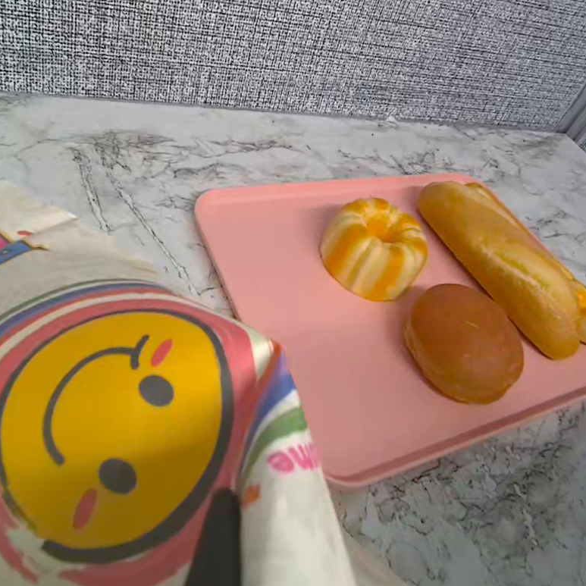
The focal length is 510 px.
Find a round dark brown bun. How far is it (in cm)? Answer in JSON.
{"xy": [464, 342], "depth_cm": 38.7}
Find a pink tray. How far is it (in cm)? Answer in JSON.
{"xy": [383, 424], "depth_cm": 36.7}
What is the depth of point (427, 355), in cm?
39.5
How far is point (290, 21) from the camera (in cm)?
60.9
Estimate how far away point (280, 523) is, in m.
0.079
